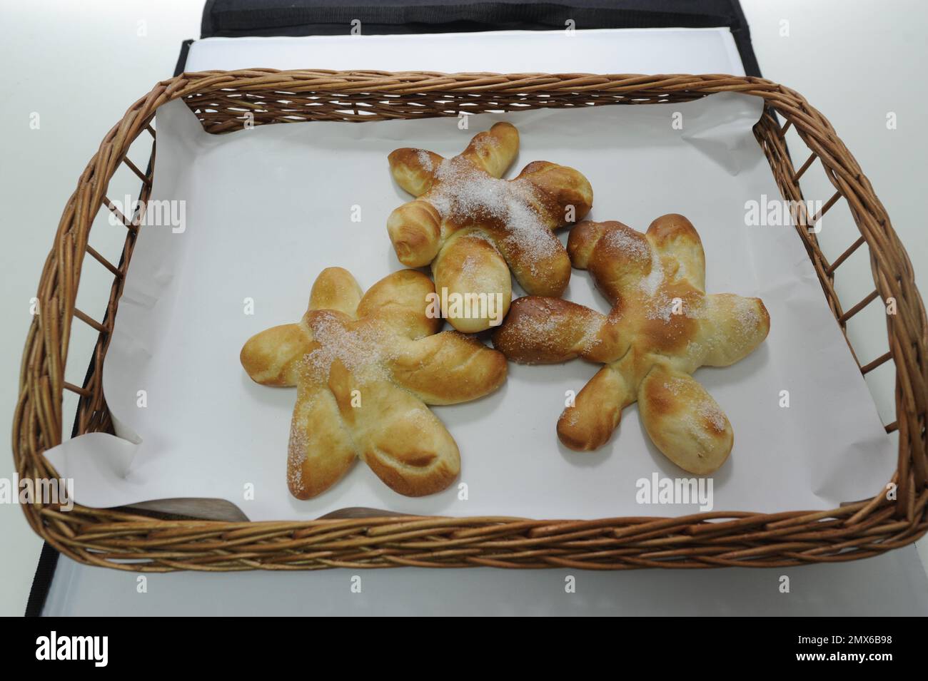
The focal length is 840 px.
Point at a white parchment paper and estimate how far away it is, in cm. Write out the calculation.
Pixel: (514, 426)
Edge pixels: (118, 315), (839, 334)
Apparent span = √((839 - 118)² + (334 - 315)²) = 721 px
Physical span ≈ 38.9 cm
Distance from the camera = focal length · physical span / apparent span = 840 · 38.9 / 721 = 45.3 cm
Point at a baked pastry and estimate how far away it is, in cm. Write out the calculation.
Pixel: (641, 339)
Edge pixels: (575, 228), (719, 465)
Apparent span = √((719 - 575)² + (465 - 228)²) = 277 px
Physical span ≈ 14.0 cm
Distance from the camera = focal length · physical span / apparent span = 840 · 14.0 / 277 = 42.5 cm
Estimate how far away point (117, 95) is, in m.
0.614
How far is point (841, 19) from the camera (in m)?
0.643
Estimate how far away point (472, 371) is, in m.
0.420
